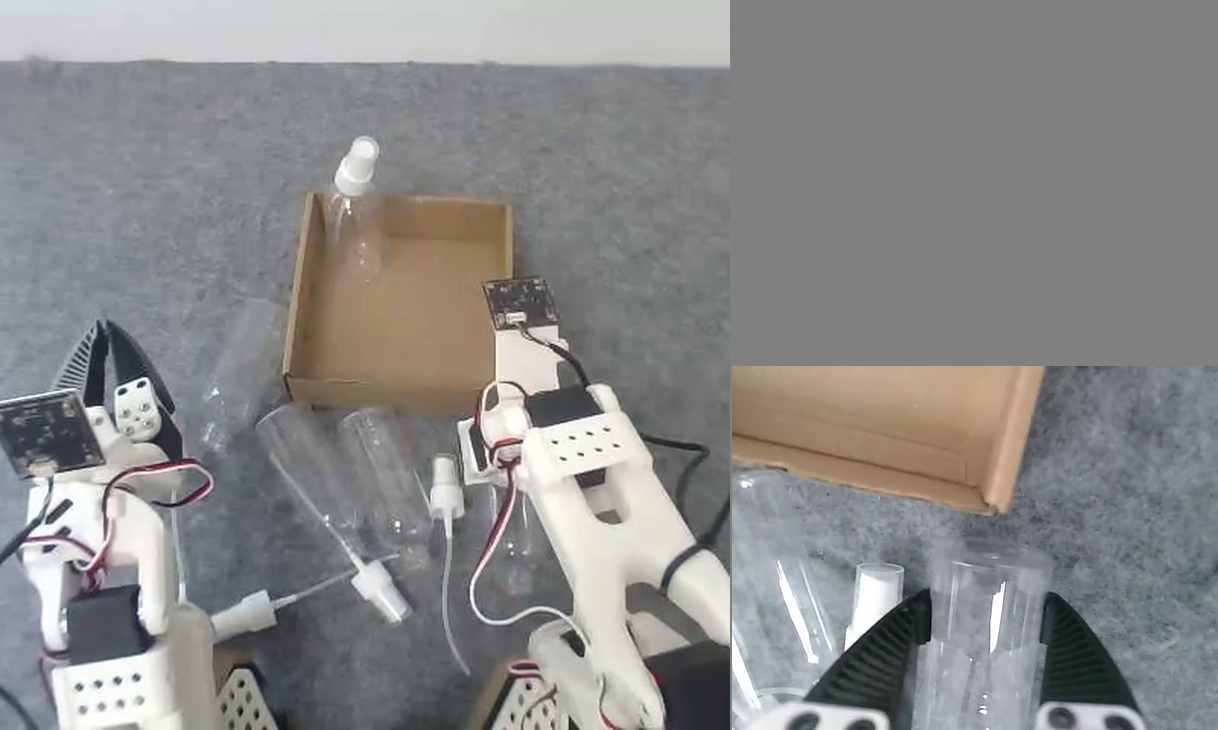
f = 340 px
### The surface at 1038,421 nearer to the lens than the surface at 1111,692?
No

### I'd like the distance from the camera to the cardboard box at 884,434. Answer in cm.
13.4

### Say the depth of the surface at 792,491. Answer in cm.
14.3

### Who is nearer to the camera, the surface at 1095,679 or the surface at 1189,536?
surface at 1095,679

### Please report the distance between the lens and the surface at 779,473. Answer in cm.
14.2

